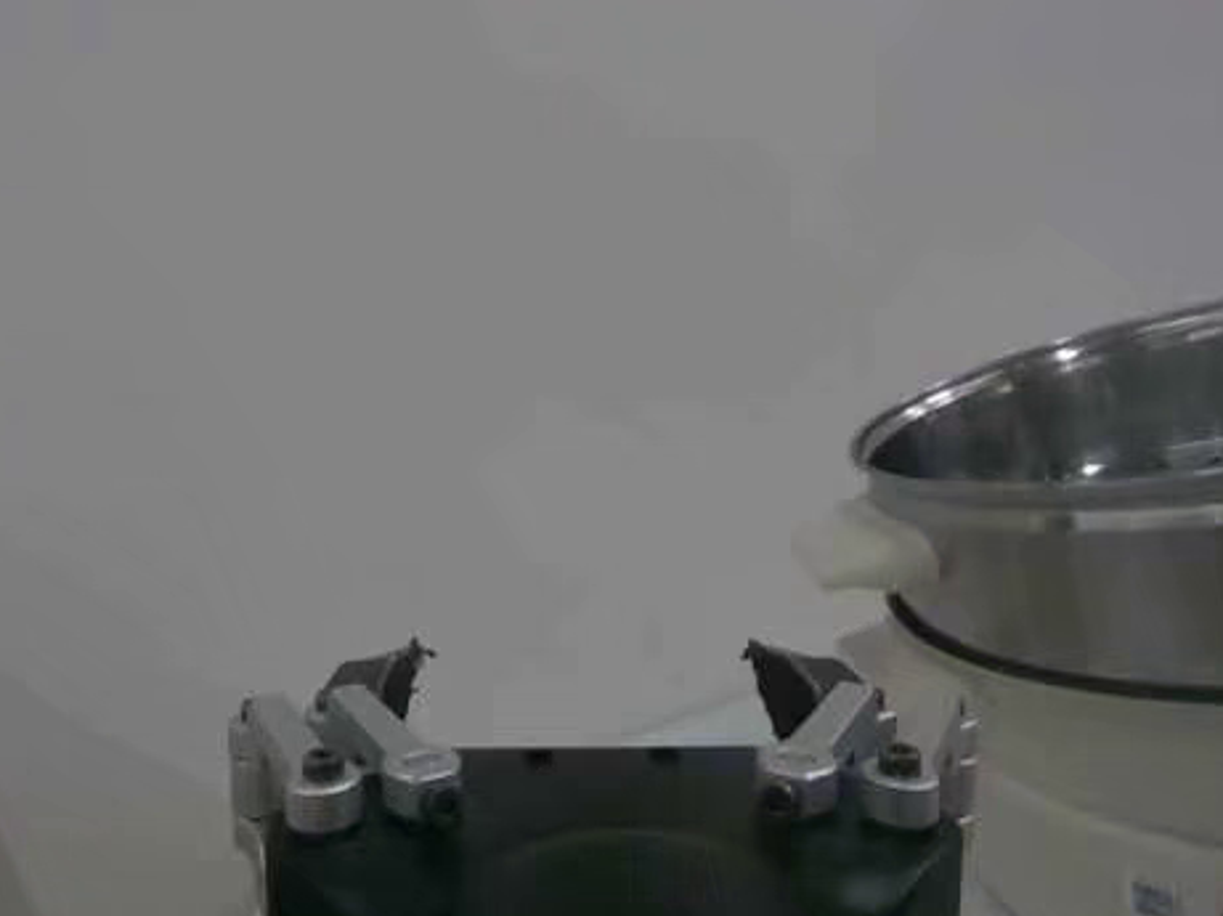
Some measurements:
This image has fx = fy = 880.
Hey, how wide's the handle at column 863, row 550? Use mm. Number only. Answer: 55
